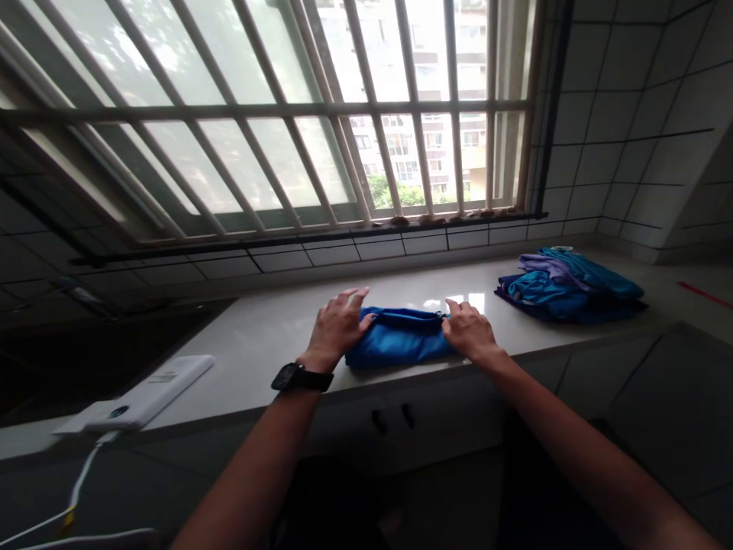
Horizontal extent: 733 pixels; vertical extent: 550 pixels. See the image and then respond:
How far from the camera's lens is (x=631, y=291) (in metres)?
0.346

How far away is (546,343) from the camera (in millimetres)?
387

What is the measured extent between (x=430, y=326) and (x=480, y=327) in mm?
130

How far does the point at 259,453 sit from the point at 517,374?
304 millimetres

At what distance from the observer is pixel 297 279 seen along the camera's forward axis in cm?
93.9

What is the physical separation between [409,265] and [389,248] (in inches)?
4.73

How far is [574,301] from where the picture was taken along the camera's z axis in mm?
365

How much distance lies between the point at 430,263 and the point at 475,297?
1.014ft

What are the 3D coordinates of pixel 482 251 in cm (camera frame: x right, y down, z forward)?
(41.4, -12.0, 81.8)

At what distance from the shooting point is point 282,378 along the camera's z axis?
0.337 m

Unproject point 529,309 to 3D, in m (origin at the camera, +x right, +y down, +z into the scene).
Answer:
(0.337, 0.098, 0.435)

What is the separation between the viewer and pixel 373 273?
36.74 inches

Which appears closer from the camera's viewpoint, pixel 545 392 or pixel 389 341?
pixel 545 392

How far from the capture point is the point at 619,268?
22.20 inches

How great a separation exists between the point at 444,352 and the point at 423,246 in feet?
1.691

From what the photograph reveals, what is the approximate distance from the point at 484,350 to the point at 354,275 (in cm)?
68.4

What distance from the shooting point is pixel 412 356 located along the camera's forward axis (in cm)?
42.1

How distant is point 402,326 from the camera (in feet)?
1.530

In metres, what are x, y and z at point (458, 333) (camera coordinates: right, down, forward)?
(0.136, 0.120, 0.346)

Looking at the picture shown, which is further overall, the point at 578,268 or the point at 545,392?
the point at 578,268
